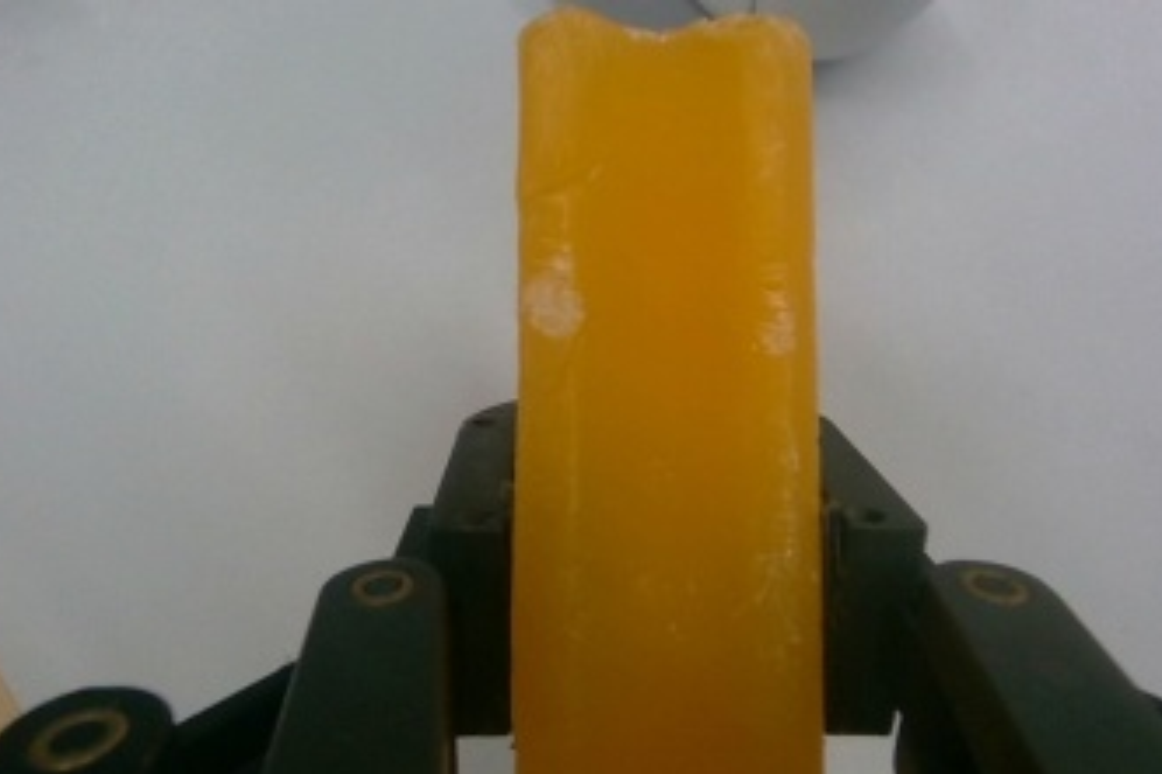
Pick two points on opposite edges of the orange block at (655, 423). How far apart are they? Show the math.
True size ≈ 2.8 cm
Endpoints: (519, 423), (813, 423)
Size in pixels = 813 − 519 = 294 px
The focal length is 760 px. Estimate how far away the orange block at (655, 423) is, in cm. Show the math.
Depth = focal length × true size / size in pixels = 760 × 2.8 / 294 = 7.2 cm
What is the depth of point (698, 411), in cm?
7.2
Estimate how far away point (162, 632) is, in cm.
19.2
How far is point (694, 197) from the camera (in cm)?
7.2
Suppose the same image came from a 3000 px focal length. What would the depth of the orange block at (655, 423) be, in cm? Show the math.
Depth = focal length × true size / size in pixels = 3000 × 2.8 / 294 = 28.6 cm
